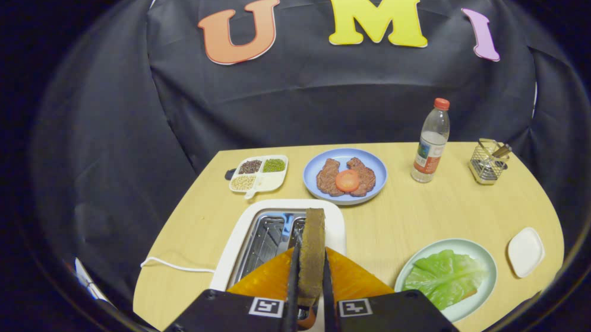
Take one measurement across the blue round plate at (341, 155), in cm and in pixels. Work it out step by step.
Real size: about 20.9 cm
Edge pixels: (303, 176), (386, 176)
Apparent size = 386 - 303 = 83 px
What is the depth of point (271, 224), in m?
0.207
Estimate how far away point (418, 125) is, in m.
0.671
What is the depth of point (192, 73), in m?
0.538
